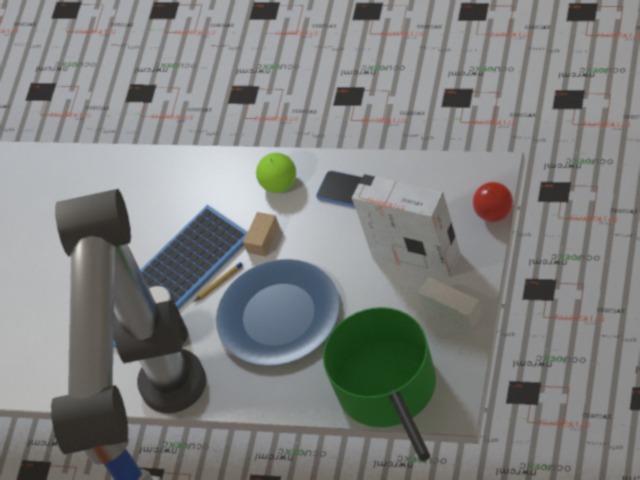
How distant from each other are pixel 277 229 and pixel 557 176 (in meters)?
1.01

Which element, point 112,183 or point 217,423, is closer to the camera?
point 217,423

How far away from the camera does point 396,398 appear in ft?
13.71

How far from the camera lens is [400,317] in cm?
430.7

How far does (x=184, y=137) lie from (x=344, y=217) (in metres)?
1.18

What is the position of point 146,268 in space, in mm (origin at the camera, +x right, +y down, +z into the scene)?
(-352, 58, 4599)

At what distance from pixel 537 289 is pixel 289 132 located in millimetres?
806

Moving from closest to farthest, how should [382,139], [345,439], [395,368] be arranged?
[395,368]
[345,439]
[382,139]

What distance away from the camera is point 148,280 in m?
4.58

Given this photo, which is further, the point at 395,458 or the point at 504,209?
the point at 395,458

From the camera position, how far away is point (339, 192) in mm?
4618

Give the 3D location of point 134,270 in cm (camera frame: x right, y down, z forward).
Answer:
(-33.5, 5.5, 410.3)

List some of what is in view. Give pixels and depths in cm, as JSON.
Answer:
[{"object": "pen", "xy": [219, 281], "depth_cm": 455.1}]

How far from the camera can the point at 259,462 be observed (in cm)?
508.9

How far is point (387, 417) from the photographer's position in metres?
4.25

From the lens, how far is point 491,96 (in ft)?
18.21

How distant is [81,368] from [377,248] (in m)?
0.79

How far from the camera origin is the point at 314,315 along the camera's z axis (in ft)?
14.64
